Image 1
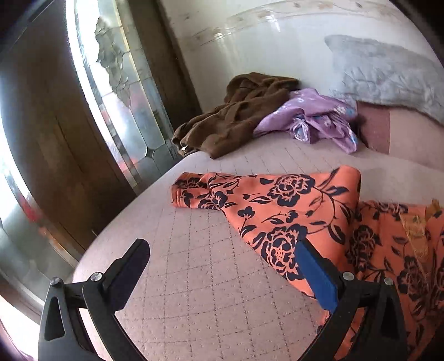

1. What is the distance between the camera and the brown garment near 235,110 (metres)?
0.477 metres
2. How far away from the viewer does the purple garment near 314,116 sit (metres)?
0.340 metres
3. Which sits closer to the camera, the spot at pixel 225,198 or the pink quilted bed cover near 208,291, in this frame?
the pink quilted bed cover near 208,291
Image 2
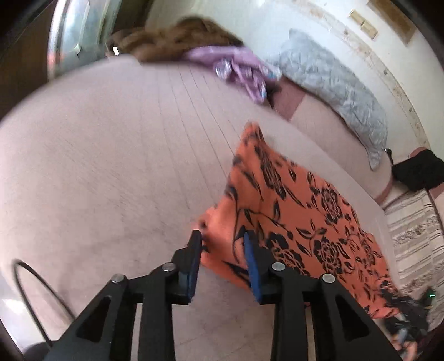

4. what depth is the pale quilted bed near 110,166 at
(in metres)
0.157 metres
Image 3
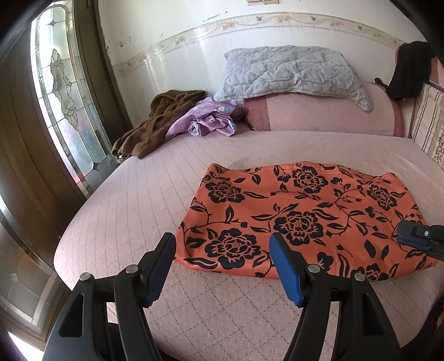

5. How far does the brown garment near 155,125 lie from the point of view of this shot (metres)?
0.652 metres
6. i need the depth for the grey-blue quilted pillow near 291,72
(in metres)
0.446 metres
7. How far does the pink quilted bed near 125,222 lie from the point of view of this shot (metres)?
0.339 metres
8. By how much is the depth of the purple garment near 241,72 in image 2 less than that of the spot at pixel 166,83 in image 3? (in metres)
0.470 metres
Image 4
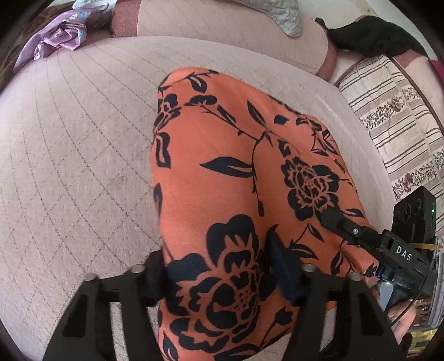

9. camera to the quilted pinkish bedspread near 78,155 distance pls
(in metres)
0.128 metres
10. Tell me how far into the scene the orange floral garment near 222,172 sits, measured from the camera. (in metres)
0.097 metres
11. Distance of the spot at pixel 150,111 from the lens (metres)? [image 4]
0.173 metres
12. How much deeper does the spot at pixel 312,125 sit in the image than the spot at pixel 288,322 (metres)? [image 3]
0.411 metres
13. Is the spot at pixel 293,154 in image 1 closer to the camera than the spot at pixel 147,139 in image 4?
nope
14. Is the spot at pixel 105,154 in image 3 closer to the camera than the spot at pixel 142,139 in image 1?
nope
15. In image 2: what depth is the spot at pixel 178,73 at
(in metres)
0.368 metres
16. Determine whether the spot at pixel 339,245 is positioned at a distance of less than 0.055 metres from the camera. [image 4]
nope
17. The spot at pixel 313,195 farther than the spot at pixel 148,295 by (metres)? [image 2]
0.203 metres
